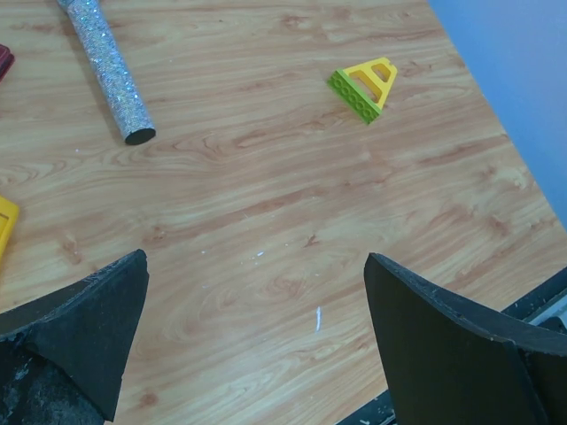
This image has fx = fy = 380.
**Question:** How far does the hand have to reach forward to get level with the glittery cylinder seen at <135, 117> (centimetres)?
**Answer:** roughly 27.7 centimetres

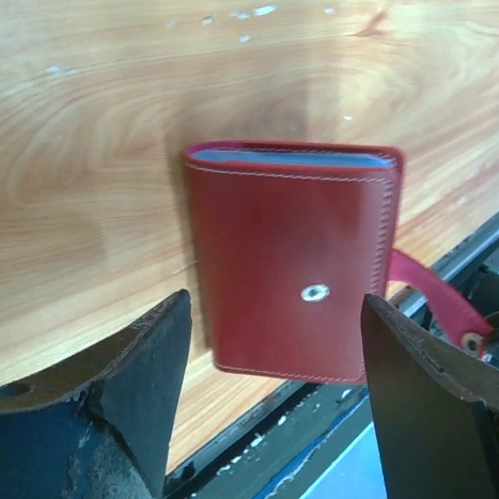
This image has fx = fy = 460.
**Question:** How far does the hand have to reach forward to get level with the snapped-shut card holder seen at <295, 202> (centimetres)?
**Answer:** roughly 3.1 centimetres

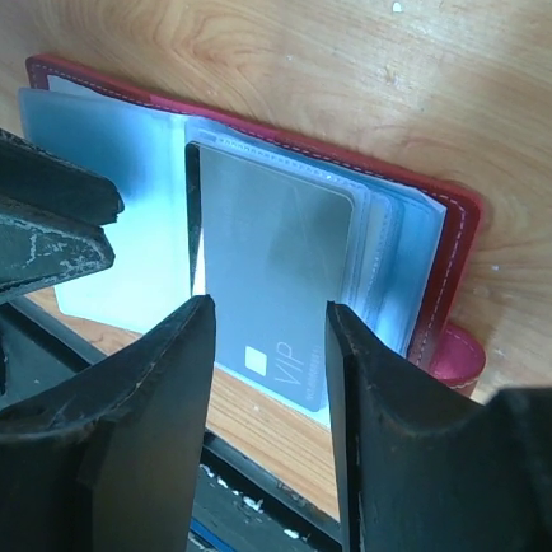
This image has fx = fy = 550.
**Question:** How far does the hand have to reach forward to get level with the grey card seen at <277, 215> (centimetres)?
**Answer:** roughly 2.1 centimetres

